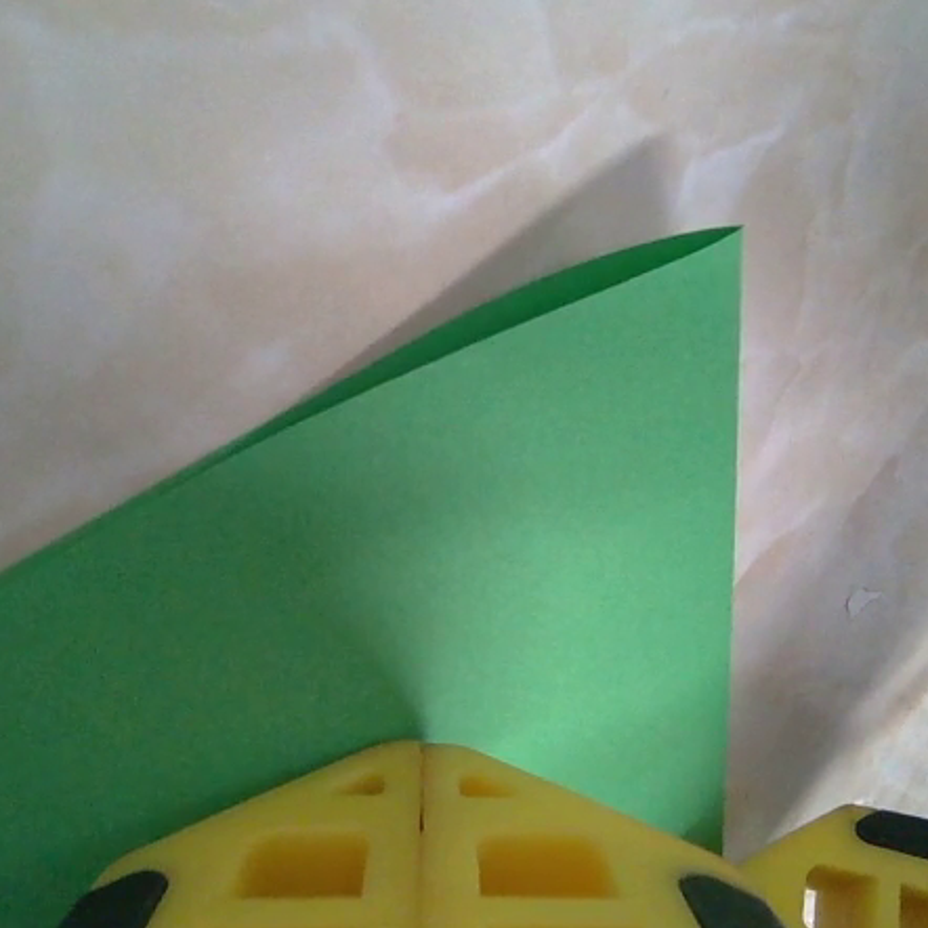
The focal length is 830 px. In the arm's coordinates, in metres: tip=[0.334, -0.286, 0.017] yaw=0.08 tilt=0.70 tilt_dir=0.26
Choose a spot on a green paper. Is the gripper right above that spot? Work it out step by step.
Green paper: pixel (473, 551)
Spot straight below the gripper: (415, 781)
Error right in the picture ≈ 0.005 m
Error up in the picture ≈ 0.029 m
Picture right, in the arm's axes = (cos(yaw), sin(yaw)) = (cos(0.08), sin(0.08)) = (0.997, 0.080)
Picture up, in the arm's axes = (-sin(yaw), cos(yaw)) = (-0.080, 0.997)
Move = error right × picture right + error up × picture up = 0.005 × (0.997, 0.080) + 0.029 × (-0.080, 0.997) = (0.003, 0.029) m
Target = tip + move = (0.334, -0.286) + (0.003, 0.029) = (0.337, -0.257) m
Length of the move = √(0.003² + 0.029²) = 0.029 m
Lined up (within 0.02 m)? 0.029 ≥ 0.02, so no
